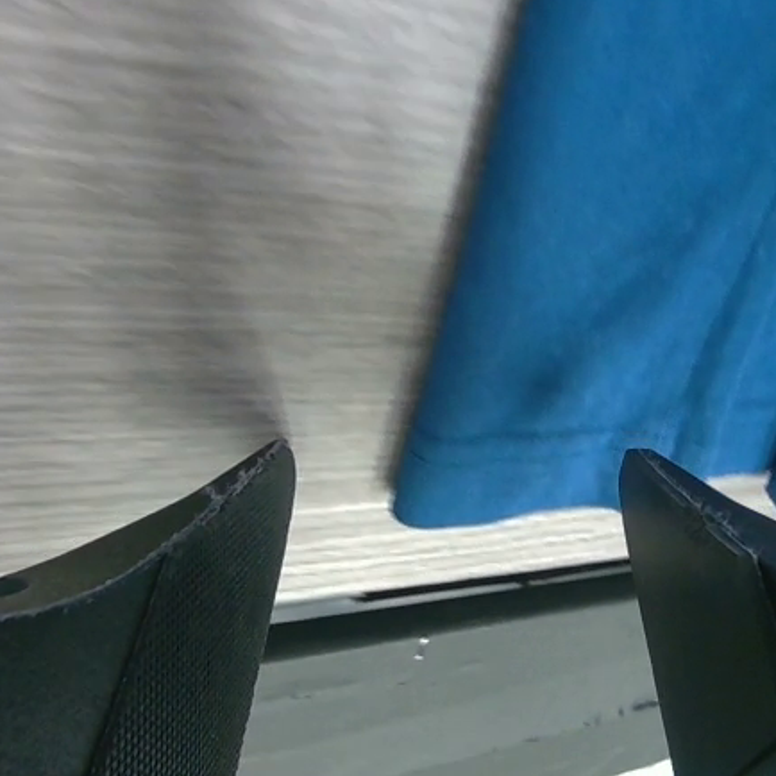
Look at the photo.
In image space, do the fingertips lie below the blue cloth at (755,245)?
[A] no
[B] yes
B
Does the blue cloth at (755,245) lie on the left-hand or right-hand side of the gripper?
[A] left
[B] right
B
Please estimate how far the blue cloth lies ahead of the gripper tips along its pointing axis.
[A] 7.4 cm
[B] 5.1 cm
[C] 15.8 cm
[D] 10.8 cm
B
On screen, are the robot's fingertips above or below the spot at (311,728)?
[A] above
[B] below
A
